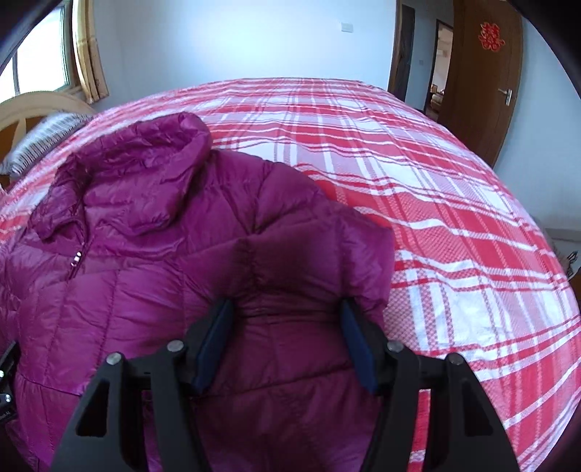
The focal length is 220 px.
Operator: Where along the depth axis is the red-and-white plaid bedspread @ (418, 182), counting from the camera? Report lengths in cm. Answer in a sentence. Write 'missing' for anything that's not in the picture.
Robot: I'd say 19.8 centimeters.
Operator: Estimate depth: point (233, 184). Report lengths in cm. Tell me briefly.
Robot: 15.4 centimeters, roughly.
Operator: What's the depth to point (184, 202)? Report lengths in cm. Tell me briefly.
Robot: Roughly 13.9 centimeters.
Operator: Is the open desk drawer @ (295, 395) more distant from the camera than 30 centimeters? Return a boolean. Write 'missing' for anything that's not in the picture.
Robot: missing
